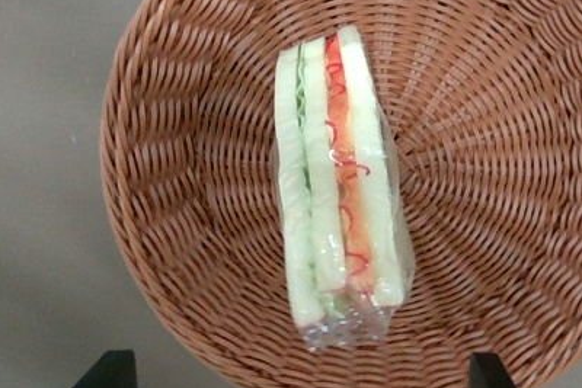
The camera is 0.335 metres above the table.
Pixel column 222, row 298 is 0.031 metres above the table.
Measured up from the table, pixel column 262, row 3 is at 0.016 metres.
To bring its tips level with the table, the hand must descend 0.191 metres.
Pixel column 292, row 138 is 0.075 metres above the table.
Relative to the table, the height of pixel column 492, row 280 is 0.015 metres.
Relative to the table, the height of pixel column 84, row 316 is 0.000 metres.
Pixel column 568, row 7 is 0.045 metres above the table.
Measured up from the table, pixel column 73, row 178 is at 0.000 metres.
